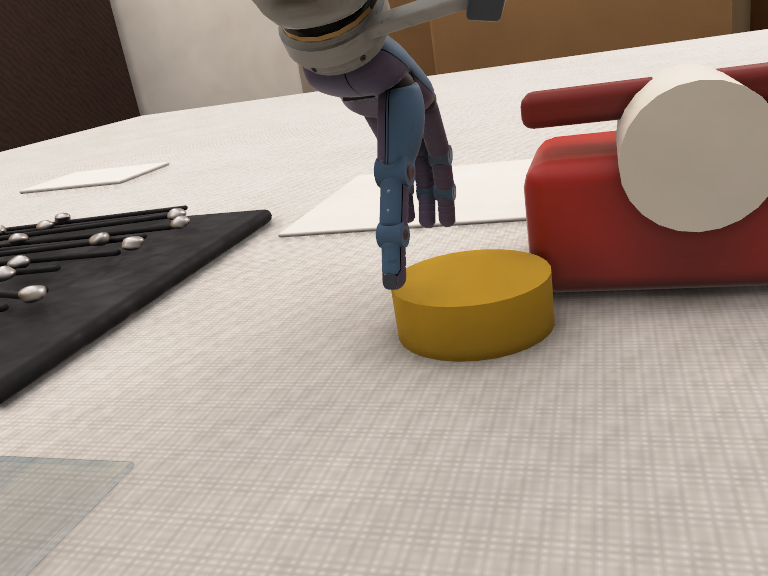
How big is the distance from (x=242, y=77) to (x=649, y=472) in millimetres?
4222

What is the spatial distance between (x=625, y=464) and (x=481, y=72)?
257.4 cm

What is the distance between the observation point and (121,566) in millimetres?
305

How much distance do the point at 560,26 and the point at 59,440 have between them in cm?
326.4

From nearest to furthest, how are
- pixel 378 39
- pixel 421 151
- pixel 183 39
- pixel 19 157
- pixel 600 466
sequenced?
pixel 600 466
pixel 378 39
pixel 421 151
pixel 19 157
pixel 183 39

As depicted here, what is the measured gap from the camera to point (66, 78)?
3.861 meters

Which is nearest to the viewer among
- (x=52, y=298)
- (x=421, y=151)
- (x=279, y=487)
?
(x=279, y=487)

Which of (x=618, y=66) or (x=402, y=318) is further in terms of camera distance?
(x=618, y=66)

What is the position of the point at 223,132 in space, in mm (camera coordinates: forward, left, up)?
(2036, 474, 459)

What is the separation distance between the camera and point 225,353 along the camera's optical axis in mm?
508

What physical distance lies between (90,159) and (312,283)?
1511 mm

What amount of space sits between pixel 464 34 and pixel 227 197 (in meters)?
2.610

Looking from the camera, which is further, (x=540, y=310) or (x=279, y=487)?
(x=540, y=310)

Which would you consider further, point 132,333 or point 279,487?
point 132,333

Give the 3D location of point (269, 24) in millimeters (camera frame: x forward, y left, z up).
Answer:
(4017, 667, 1535)

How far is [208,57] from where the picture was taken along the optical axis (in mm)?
4198

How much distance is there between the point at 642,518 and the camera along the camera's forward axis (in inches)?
11.18

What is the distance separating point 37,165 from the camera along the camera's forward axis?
1.960m

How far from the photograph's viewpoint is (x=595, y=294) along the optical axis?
1.661 ft

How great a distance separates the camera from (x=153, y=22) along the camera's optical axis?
421.3 centimetres

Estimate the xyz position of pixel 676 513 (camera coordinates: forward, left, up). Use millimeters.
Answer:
(284, -120, -93)

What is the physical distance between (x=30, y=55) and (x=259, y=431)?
12.840 ft

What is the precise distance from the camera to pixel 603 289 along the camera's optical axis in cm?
50.2
